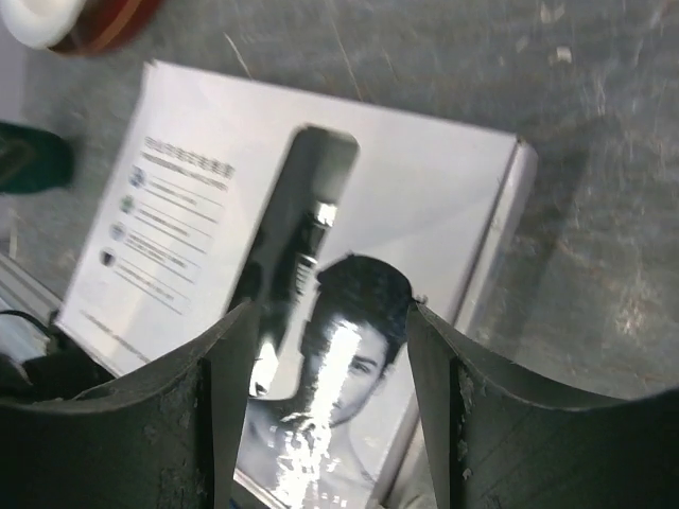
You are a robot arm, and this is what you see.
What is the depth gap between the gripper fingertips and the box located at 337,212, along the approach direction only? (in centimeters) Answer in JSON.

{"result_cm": 7.9}

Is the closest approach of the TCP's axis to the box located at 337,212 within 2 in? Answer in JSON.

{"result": true}

